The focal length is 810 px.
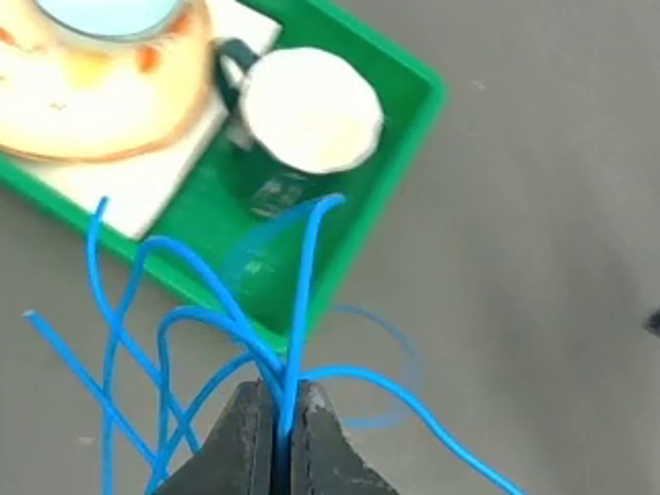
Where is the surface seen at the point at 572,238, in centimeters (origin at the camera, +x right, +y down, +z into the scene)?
(19.6, -0.7, 66.8)

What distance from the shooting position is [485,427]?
23.18 inches

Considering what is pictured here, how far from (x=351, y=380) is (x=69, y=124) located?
263 mm

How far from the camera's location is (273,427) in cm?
11.7

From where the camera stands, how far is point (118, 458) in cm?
50.2

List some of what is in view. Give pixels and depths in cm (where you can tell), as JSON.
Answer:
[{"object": "green tray", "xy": [364, 203], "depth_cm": 55.7}, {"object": "blue cable", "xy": [302, 298]}]

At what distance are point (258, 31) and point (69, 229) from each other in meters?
0.205

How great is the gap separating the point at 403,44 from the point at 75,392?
38.6cm

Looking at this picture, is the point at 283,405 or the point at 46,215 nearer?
the point at 283,405

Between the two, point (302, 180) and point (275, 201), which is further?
point (275, 201)

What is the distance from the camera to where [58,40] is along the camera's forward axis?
1.811 ft

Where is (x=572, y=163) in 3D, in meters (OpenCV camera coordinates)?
(0.202, -0.069, 0.694)

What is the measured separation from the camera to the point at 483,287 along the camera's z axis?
62.7 cm

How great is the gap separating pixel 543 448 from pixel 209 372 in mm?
255

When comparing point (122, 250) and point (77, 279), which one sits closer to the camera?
point (122, 250)

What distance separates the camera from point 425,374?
588 mm

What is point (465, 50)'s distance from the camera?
0.700m

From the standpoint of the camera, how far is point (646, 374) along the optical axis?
2.123 feet
